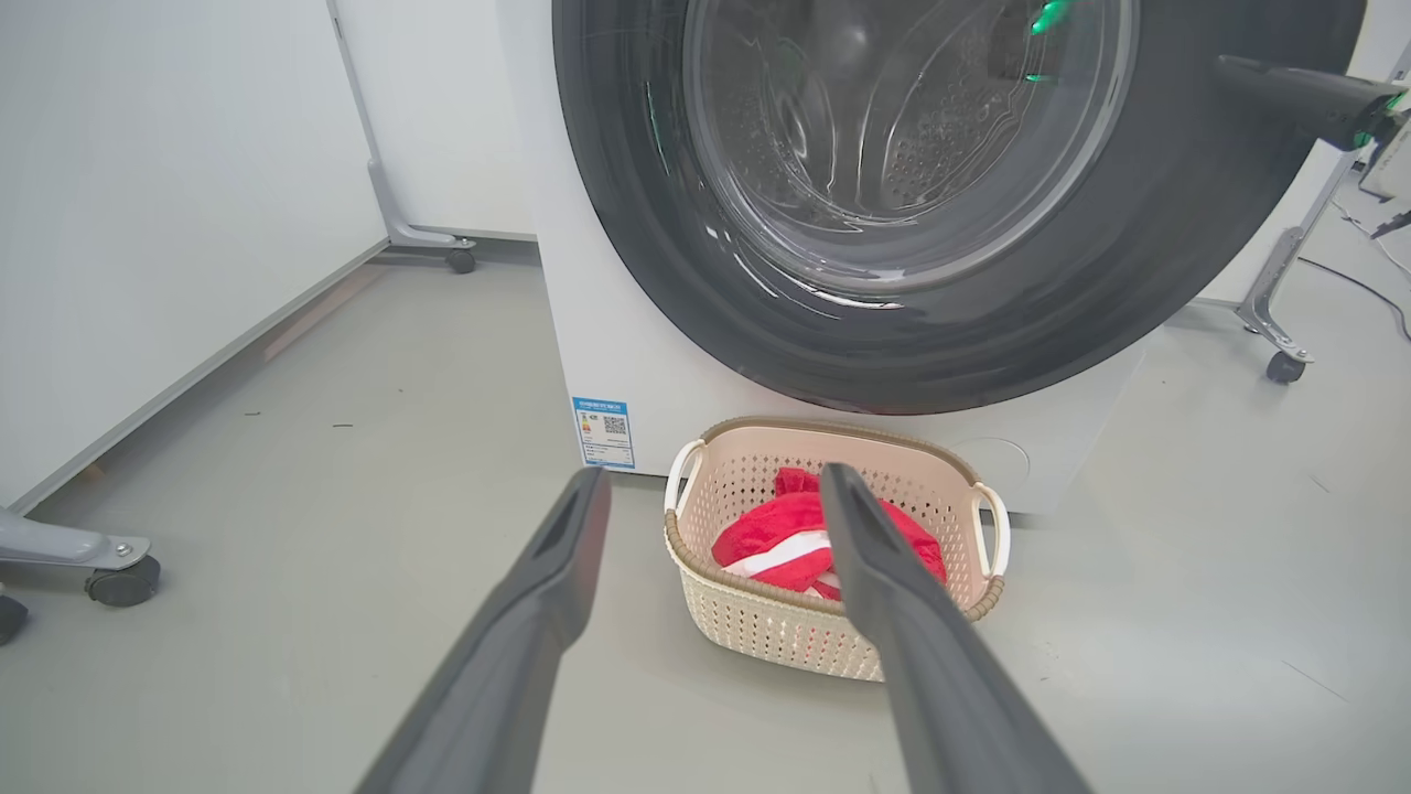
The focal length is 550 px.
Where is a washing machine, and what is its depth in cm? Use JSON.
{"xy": [889, 202], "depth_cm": 44.7}
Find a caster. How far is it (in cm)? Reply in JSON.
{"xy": [119, 588], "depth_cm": 50.9}
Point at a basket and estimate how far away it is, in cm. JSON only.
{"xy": [766, 621], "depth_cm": 42.0}
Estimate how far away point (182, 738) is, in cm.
42.7
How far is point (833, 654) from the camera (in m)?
0.42
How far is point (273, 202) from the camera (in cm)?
85.1
